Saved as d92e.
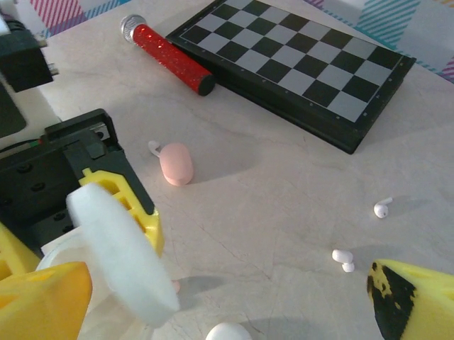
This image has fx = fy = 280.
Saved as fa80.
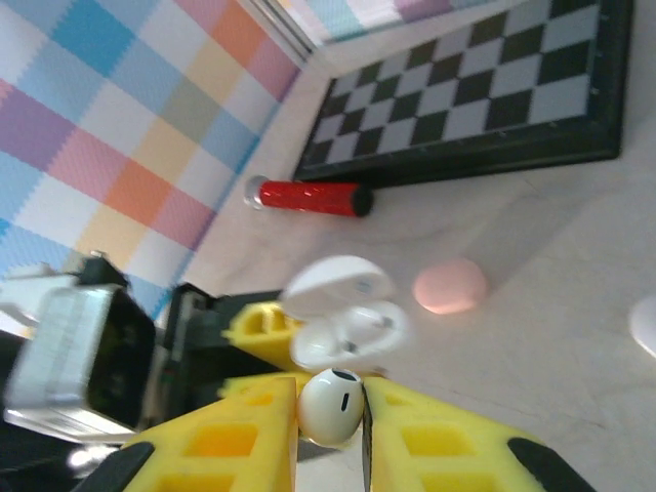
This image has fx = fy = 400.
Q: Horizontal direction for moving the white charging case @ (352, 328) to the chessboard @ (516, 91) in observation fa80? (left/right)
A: Right
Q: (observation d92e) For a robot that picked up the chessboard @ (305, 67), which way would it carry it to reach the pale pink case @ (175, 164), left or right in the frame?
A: Left
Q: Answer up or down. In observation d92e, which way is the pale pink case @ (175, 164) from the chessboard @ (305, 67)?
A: Down
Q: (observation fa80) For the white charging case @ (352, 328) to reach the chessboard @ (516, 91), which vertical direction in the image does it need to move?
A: Up
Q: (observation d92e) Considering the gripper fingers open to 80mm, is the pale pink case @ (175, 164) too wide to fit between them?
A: No
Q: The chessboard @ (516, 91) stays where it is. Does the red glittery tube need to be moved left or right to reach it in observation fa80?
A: Right
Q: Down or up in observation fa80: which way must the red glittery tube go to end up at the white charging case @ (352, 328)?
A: Down
